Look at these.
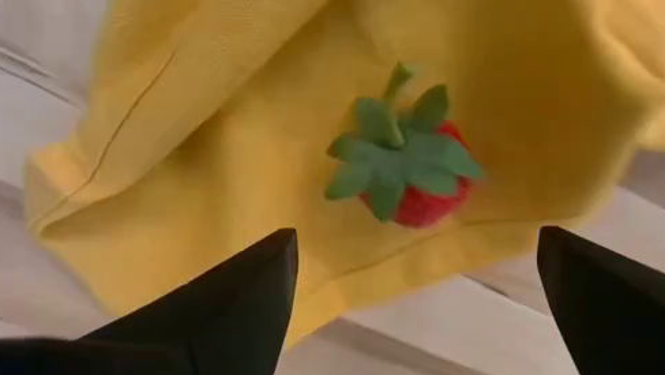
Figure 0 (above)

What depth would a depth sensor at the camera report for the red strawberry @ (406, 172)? 11.2cm
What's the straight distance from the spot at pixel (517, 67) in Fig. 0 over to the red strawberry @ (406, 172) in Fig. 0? 4.2cm
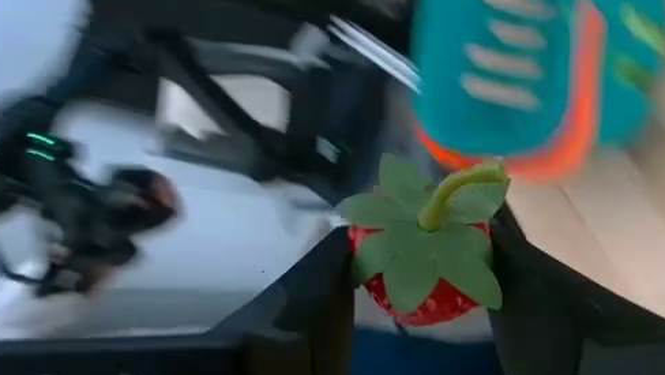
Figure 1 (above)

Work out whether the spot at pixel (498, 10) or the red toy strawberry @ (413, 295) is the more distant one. the spot at pixel (498, 10)
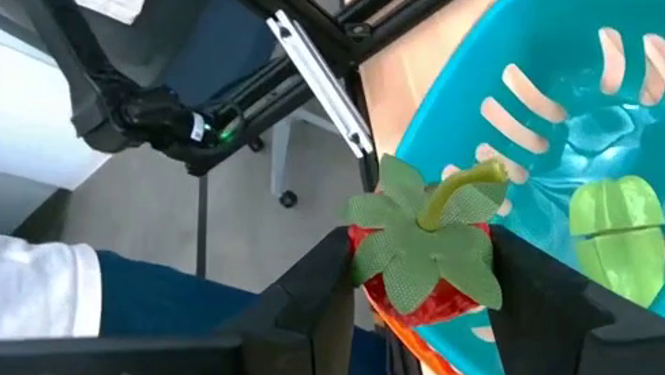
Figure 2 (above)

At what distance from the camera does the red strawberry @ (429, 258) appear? 8.9cm
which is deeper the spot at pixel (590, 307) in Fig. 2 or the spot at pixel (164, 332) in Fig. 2 the spot at pixel (164, 332) in Fig. 2
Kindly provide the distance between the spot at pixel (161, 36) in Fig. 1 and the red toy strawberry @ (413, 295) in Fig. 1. 71.0cm
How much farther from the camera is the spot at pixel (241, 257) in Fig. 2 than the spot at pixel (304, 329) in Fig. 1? 193.8cm
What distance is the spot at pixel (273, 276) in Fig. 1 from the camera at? 396.5cm
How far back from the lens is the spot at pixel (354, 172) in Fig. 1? 73.1cm
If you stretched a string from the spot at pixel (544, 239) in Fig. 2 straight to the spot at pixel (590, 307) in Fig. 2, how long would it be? 24.9cm
